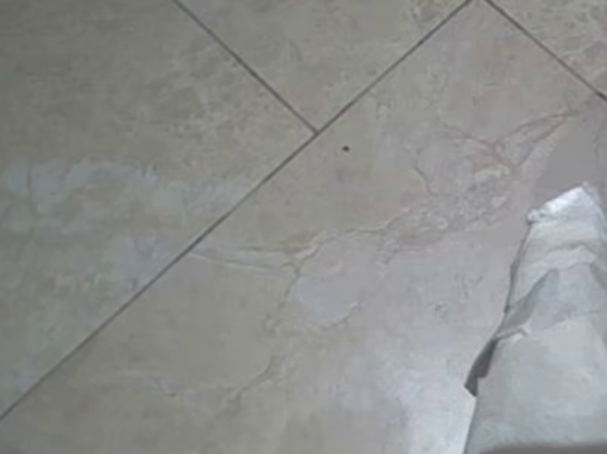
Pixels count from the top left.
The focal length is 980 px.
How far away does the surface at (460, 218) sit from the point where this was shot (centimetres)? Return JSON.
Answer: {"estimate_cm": 84.3}
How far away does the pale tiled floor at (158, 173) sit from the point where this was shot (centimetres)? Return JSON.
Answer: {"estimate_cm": 92.0}
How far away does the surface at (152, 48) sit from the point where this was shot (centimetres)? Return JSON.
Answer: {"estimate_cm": 96.9}
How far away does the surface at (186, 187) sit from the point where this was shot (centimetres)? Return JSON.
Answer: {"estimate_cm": 91.0}
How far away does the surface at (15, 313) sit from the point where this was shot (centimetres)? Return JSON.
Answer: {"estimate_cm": 90.1}
